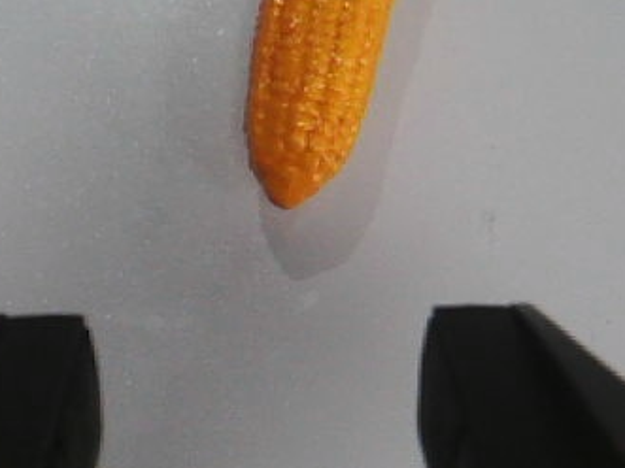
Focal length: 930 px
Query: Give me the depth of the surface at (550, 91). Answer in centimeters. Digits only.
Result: 32.5
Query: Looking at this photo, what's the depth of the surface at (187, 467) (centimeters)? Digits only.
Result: 28.7
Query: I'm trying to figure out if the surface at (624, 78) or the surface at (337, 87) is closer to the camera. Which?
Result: surface at (337, 87)
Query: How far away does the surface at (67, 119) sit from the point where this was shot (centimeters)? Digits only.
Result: 31.3
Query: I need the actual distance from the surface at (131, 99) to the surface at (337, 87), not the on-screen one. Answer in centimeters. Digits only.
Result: 7.8
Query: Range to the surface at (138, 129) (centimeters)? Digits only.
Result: 31.4
